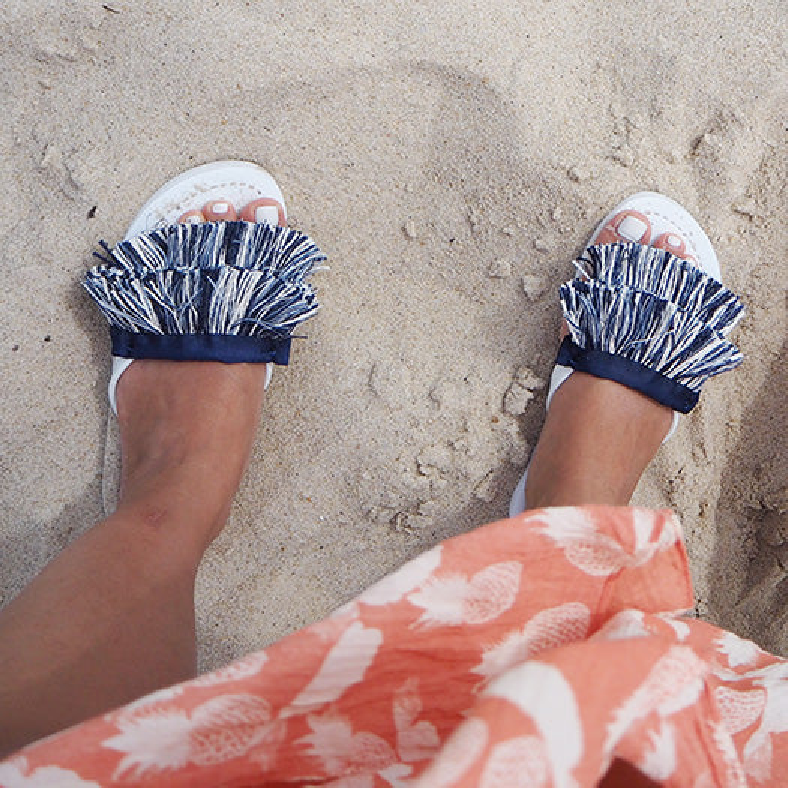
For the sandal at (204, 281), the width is 0.115m.
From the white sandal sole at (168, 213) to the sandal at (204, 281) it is 0.048m.
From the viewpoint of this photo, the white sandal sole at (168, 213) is 0.644m away.
